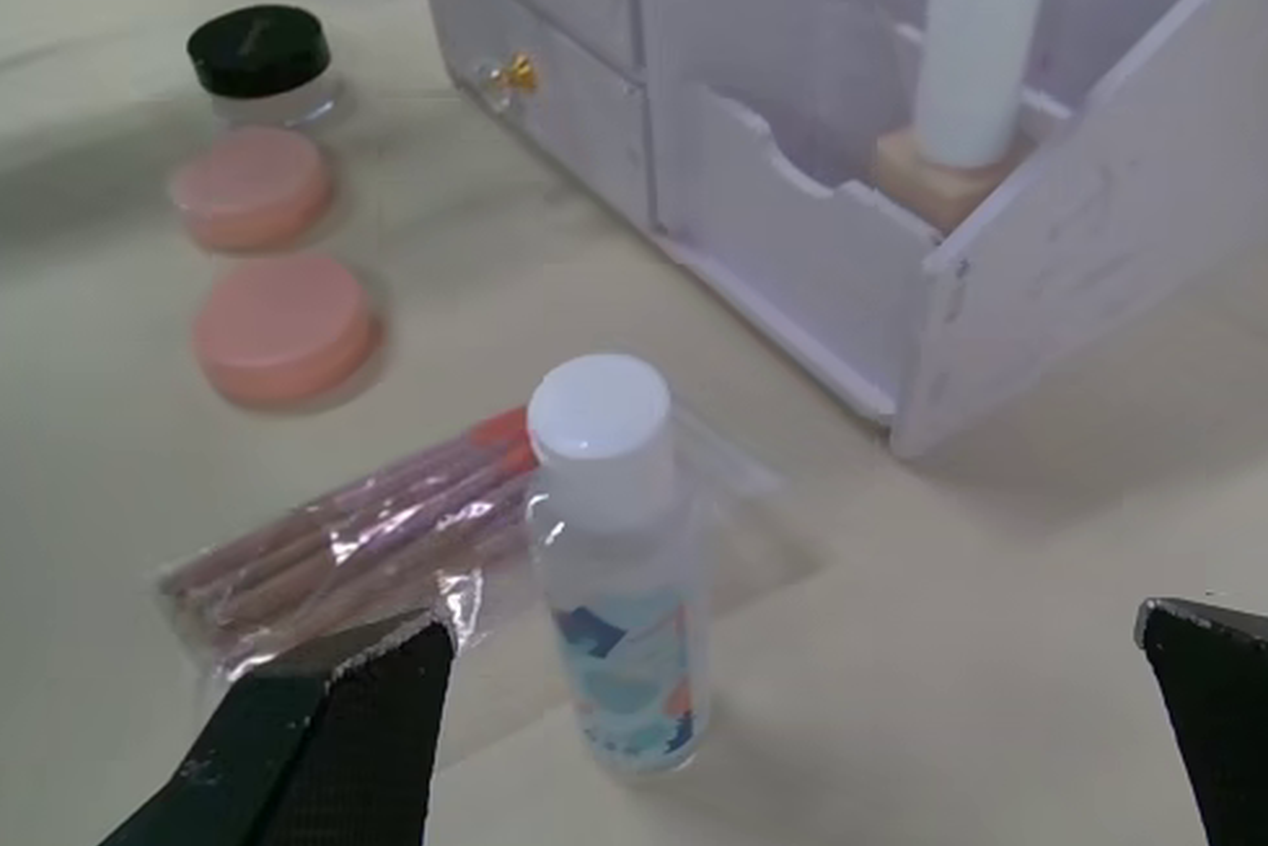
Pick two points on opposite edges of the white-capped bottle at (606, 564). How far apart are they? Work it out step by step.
True size ≈ 2.9 cm
Edges: (540, 571), (705, 556)
Apparent size = √((705 − 540)² + (571 − 556)²) = 166 px
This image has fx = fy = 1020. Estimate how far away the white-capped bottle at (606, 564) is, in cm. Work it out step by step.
Depth = focal length × true size ÷ apparent size = 1020 × 2.9 ÷ 166 = 17.8 cm
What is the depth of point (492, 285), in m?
0.334
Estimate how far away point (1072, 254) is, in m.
0.266
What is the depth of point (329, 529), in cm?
26.7
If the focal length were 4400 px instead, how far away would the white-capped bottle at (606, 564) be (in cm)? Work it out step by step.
Depth = focal length × true size ÷ apparent size = 4400 × 2.9 ÷ 166 = 76.9 cm
